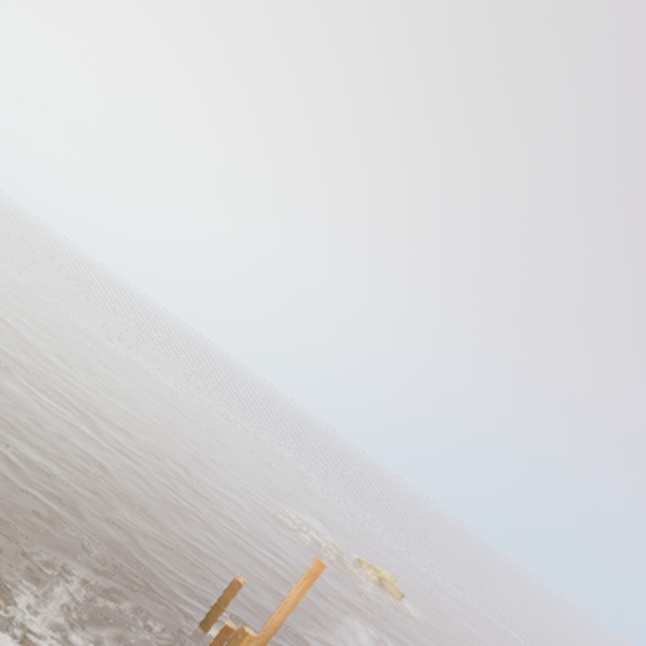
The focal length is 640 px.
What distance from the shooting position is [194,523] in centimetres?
3512

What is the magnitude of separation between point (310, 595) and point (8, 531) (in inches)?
885

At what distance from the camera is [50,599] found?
17831 mm

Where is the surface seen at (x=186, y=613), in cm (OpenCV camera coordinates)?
(-533, 1131, 2345)

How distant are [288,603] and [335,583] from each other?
102 feet

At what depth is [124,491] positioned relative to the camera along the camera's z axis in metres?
31.9

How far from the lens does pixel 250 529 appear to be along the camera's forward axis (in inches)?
1685

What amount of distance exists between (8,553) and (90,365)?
144 ft

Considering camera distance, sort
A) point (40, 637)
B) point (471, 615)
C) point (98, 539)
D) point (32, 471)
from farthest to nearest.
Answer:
point (471, 615) > point (32, 471) > point (98, 539) > point (40, 637)

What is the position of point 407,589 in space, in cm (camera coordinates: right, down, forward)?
(835, 2750, 6464)

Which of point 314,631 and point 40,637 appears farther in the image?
point 314,631

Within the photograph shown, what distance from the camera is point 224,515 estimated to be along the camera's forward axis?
41.5 meters

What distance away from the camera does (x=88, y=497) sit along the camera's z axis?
2761 cm

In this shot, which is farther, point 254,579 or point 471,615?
point 471,615

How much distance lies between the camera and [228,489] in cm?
5019

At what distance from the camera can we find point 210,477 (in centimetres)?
4976

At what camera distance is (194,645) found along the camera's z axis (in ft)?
66.5

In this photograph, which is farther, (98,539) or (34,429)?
(34,429)

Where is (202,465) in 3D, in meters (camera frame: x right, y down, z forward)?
(-10.31, 12.21, 52.03)

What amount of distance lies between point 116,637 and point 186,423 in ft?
163

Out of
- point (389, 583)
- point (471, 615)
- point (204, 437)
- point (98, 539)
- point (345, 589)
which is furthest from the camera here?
point (471, 615)

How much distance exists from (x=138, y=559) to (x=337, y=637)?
1415 cm

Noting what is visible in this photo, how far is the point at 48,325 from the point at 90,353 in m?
5.28
